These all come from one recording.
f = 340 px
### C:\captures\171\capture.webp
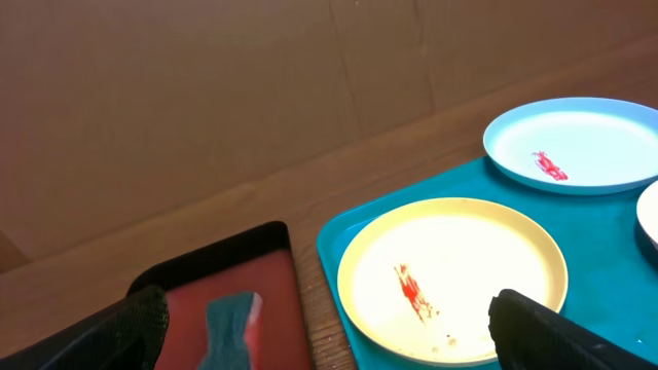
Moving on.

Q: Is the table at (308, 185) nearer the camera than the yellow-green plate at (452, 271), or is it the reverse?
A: yellow-green plate
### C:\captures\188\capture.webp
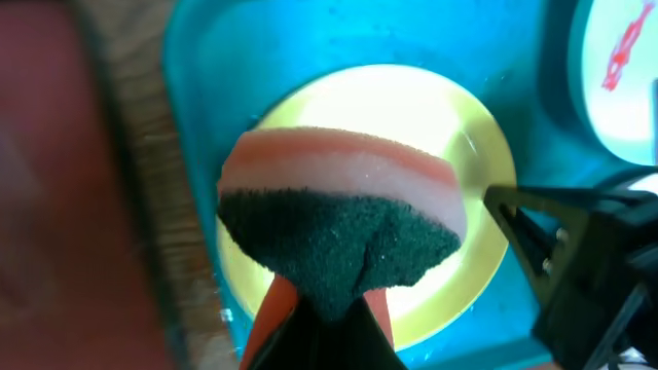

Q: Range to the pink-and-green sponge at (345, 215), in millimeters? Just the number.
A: 69
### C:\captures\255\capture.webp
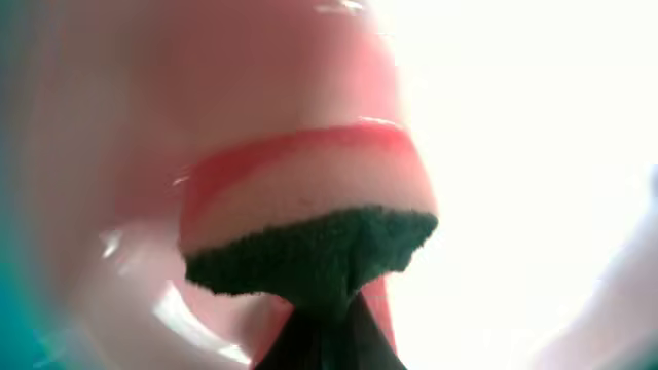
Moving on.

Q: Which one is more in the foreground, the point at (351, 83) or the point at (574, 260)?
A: point at (351, 83)
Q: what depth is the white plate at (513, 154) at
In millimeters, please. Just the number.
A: 96
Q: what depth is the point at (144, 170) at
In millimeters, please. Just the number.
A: 84
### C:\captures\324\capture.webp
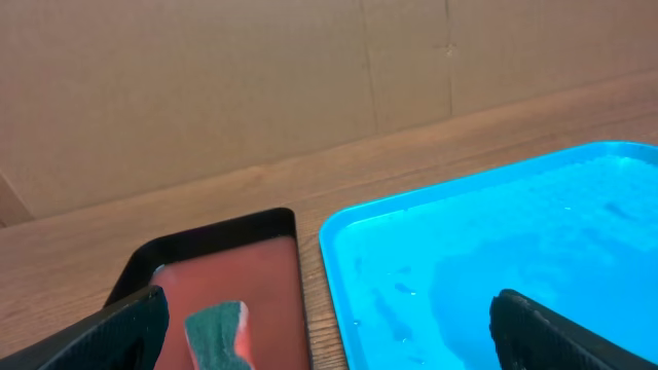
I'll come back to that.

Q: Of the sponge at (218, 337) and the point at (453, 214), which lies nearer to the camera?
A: sponge at (218, 337)
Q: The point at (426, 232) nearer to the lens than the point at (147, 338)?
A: nope
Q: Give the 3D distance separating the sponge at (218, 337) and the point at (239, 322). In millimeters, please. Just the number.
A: 19
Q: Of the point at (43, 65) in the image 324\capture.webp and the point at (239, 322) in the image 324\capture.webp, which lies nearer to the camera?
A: point at (239, 322) in the image 324\capture.webp
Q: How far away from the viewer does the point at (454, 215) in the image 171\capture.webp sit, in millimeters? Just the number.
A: 351
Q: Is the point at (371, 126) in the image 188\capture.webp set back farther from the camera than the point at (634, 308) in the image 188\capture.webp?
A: yep
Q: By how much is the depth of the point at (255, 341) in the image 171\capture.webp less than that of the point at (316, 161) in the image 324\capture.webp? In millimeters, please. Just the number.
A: 290
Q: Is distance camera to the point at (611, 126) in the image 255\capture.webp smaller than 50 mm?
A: nope
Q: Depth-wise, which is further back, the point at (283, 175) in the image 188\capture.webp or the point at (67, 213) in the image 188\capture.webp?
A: point at (67, 213) in the image 188\capture.webp
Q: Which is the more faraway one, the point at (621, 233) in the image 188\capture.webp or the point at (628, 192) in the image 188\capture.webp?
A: point at (628, 192) in the image 188\capture.webp
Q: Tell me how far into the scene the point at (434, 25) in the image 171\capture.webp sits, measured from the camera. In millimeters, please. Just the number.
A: 584
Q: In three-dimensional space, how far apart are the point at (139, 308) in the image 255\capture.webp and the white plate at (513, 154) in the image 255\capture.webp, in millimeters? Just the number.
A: 122
